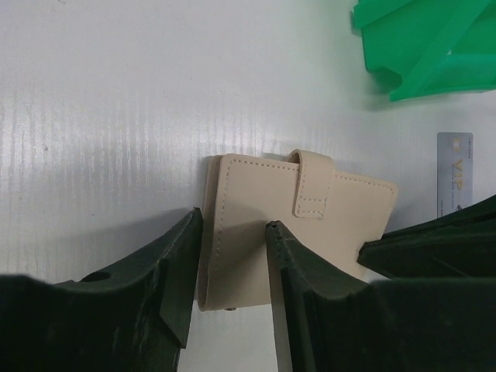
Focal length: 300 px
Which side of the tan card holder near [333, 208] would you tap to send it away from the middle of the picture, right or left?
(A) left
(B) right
(A)
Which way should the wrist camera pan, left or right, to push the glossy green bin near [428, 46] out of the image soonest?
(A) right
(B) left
(B)
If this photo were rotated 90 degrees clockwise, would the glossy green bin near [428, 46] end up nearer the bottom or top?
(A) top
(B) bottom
(B)
